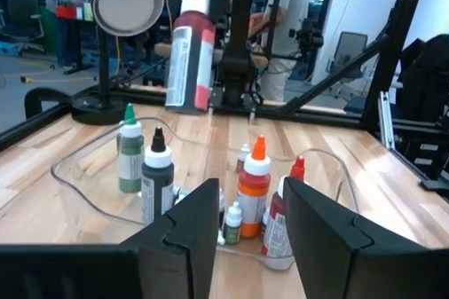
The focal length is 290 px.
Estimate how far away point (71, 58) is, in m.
4.19
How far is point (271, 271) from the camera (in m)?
0.30
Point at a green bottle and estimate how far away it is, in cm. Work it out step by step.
Position in the image: (131, 139)
Edge pixels: (130, 104), (130, 192)
Size in pixels = 192 - 104 = 88 px
True size: about 11.9 cm
Distance from the camera = focal length * true size / size in pixels = 290 * 11.9 / 88 = 39.2 cm
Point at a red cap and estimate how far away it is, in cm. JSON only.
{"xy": [299, 166], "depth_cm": 27.0}
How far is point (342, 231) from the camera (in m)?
0.07
